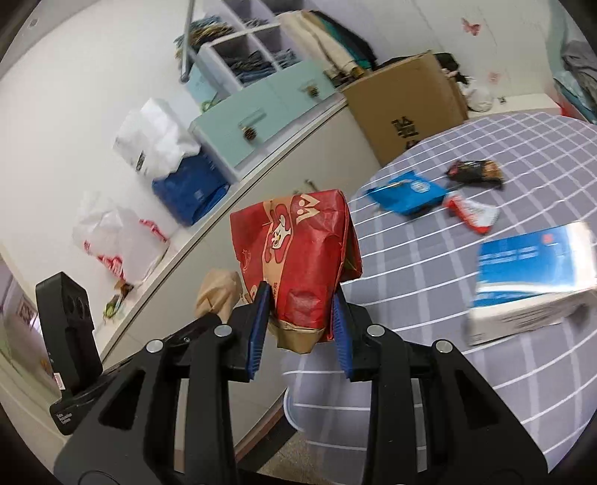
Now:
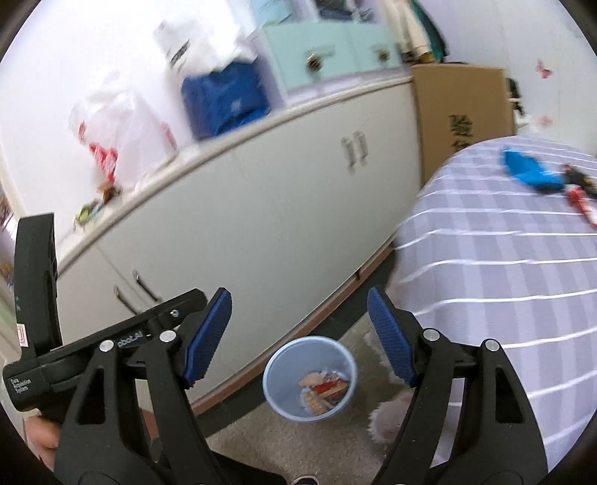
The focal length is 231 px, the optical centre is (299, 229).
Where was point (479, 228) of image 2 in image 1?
hidden
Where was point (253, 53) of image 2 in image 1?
[197, 144]
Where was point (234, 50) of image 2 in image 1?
[179, 149]
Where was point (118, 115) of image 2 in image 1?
[111, 230]
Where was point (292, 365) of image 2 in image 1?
hidden
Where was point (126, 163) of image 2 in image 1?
[130, 267]
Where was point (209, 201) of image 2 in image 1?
[200, 281]
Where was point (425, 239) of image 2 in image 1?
hidden
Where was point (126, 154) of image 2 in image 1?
[127, 258]
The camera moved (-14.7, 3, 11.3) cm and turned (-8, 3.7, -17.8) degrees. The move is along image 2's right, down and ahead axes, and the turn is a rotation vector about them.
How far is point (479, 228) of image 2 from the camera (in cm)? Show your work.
Match in image 1: hidden, so can't triangulate
Depth by eye ≈ 15.2 cm
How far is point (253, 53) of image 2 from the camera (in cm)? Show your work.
Match in image 1: (197, 144)
Lens distortion: too large to triangulate
Depth by eye ≈ 54.1 cm
